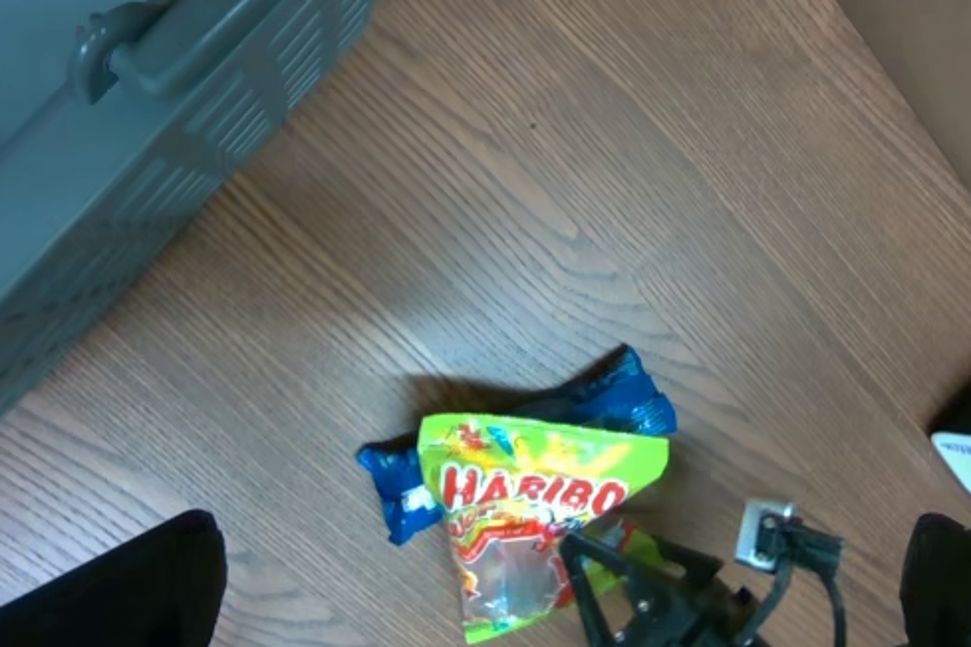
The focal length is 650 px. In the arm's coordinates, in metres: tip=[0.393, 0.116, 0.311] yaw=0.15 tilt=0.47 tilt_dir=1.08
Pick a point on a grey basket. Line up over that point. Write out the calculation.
Grey basket: pixel (64, 181)
Spot straight below the gripper: (401, 334)
Offset right in the image ~ -0.097 m
Offset up in the image ~ 0.062 m
Image right, in the arm's axes = (cos(yaw), sin(yaw)) = (cos(0.15), sin(0.15)) = (0.989, 0.149)
Image up, in the arm's axes = (-sin(yaw), cos(yaw)) = (-0.149, 0.989)
Move = offset right * image right + offset up * image up = -0.097 * (0.989, 0.149) + 0.062 * (-0.149, 0.989) = (-0.105, 0.047) m
New position = tip + move = (0.393, 0.116) + (-0.105, 0.047) = (0.288, 0.163) m
Length of the move = sqrt((-0.105)**2 + 0.047**2) = 0.115 m
Already lined up (within 0.02 m)? 0.115 >= 0.02, so no
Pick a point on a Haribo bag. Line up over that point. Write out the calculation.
Haribo bag: pixel (527, 477)
Spot straight below the gripper: (401, 334)
Offset right in the image ~ 0.068 m
Offset up in the image ~ -0.080 m
Image right, in the arm's axes = (cos(yaw), sin(yaw)) = (cos(0.15), sin(0.15)) = (0.989, 0.149)
Image up, in the arm's axes = (-sin(yaw), cos(yaw)) = (-0.149, 0.989)
Move = offset right * image right + offset up * image up = 0.068 * (0.989, 0.149) + (-0.080) * (-0.149, 0.989) = (0.079, -0.069) m
New position = tip + move = (0.393, 0.116) + (0.079, -0.069) = (0.472, 0.047) m
Length of the move = sqrt(0.079**2 + (-0.069)**2) = 0.105 m
Already lined up (within 0.02 m)? 0.105 >= 0.02, so no
